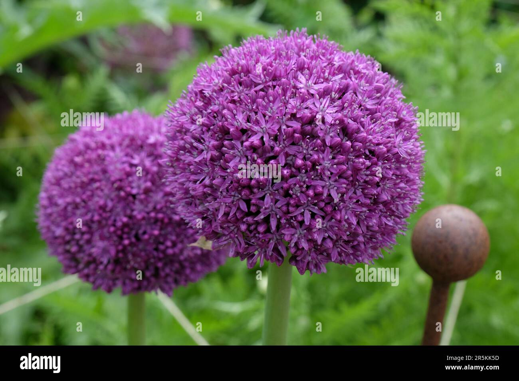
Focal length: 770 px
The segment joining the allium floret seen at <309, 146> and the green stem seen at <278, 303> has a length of 7.8 centimetres.
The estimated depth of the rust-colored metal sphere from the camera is 35.1 centimetres.
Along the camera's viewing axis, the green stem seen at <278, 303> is 35.1 centimetres out.
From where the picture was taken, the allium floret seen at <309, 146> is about 32.0 centimetres away.
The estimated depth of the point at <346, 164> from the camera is 32.4 centimetres.
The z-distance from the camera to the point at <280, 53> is 34.2 centimetres.
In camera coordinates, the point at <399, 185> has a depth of 33.5 centimetres.
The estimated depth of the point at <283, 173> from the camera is 31.8 centimetres.
